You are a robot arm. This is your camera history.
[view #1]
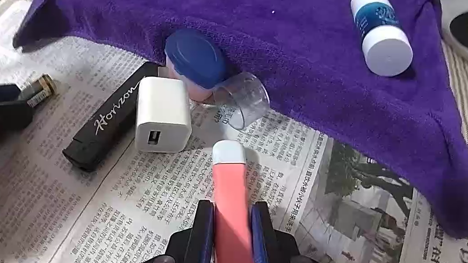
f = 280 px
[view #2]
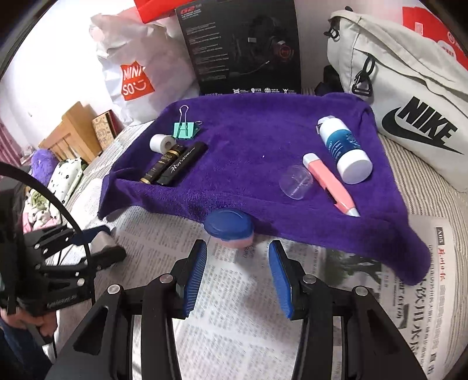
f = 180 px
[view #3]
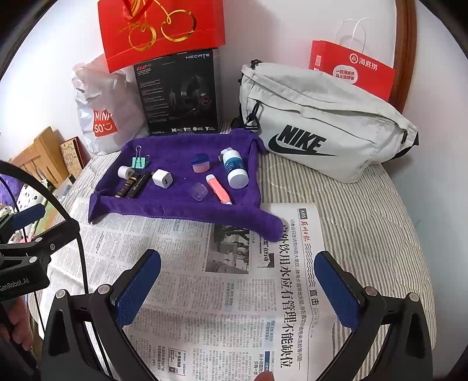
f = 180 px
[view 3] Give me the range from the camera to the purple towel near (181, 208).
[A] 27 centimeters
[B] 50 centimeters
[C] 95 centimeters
A
